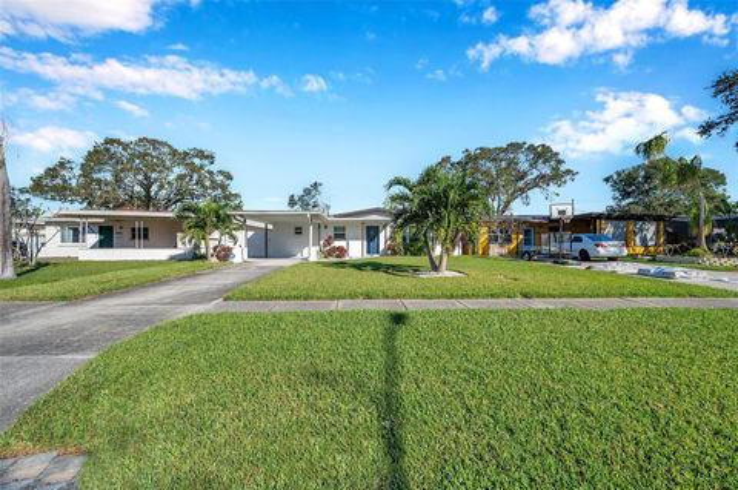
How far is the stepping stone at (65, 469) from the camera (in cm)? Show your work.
Endpoints: (41, 483), (85, 458)
True size ≈ 31.1 cm
Apparent size = √((85 − 41)² + (483 − 458)²) = 51 px
Focal length ≈ 380 px
Depth = focal length × true size ÷ apparent size = 380 × 31.1 ÷ 51 = 231.7 cm
